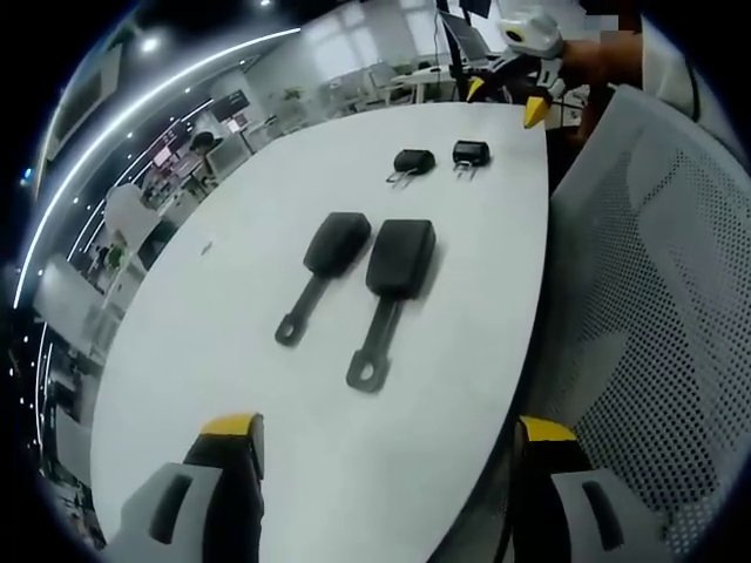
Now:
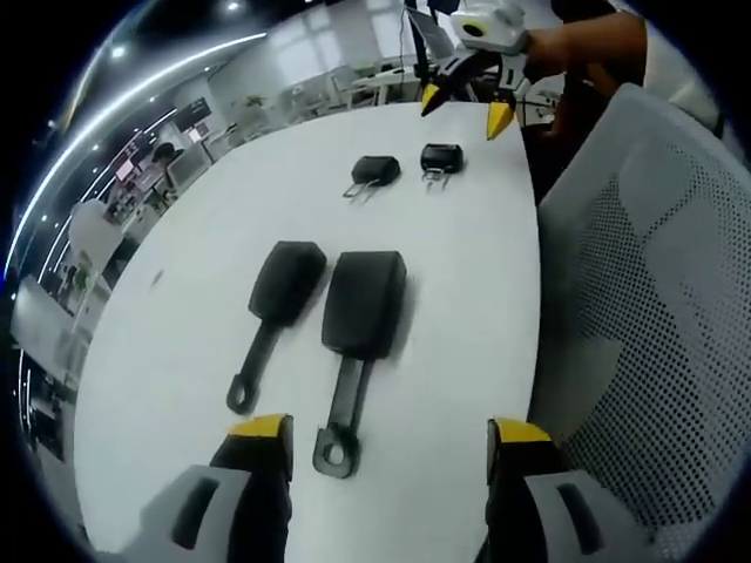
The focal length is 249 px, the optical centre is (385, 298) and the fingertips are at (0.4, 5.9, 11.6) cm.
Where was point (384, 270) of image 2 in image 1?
[418, 234]
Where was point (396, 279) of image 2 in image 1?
[427, 242]
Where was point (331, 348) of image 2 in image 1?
[372, 290]
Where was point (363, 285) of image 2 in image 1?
[401, 244]
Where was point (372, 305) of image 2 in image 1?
[407, 258]
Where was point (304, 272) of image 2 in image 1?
[352, 236]
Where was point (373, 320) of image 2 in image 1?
[409, 269]
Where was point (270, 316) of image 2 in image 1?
[323, 268]
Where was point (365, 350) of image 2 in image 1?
[399, 292]
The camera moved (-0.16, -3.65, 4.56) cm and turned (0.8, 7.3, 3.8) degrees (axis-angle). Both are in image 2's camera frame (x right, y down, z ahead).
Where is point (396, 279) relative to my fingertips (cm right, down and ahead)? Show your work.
Match in image 1: (427, 242)
Lens distortion: too large to triangulate
Depth by eye: about 17.4 cm
Right of the camera = (x - centre x) * depth / focal length = (396 - 385) * 17.4 / 249 = 0.8 cm
Down from the camera = (y - centre y) * depth / focal length = (279 - 298) * 17.4 / 249 = -1.3 cm
Offset = (right, down, depth) - fingertips = (0.8, -1.3, 17.4) - (0.4, 5.9, 11.6) = (0.4, -7.2, 5.8) cm
Between the fingers? no
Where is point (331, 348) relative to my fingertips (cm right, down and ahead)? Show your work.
Match in image 1: (372, 290)
Lens distortion: small
Corrected for the turn = (372, 290) rotated by (-0.8, -7.3, -3.8) degrees = (339, 295)
Shift in y = 295 - 348 = -53 px
Pixels from centre = 295 - 298 = -3 px
Depth = (focal length * move down - pixels from centre * move ahead) / shift = (249 * (-3.65) - (-3) * 4.56) / (-53) = (-908.85 - (-13.68)) / (-53) = -895.17 / (-53) = 16.9 cm
Right of the camera: about -3.8 cm
Down from the camera: about 3.5 cm
Offset = (right, down, depth) - fingertips = (-3.8, 3.5, 16.9) - (0.4, 5.9, 11.6) = (-4.2, -2.4, 5.3) cm
Between the fingers? no
